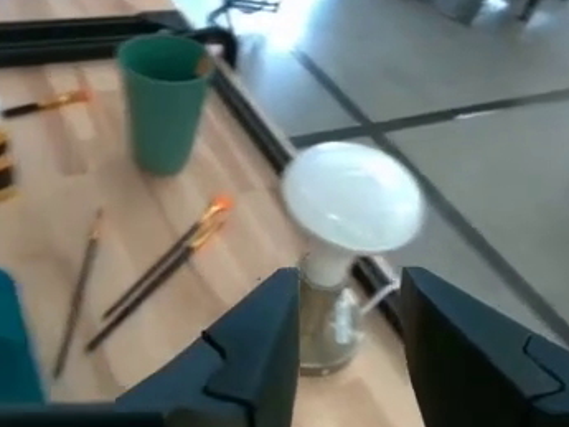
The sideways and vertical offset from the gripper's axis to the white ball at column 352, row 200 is 1.5cm to the right and 6.1cm down.
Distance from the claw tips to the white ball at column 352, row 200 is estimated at 23.0cm.
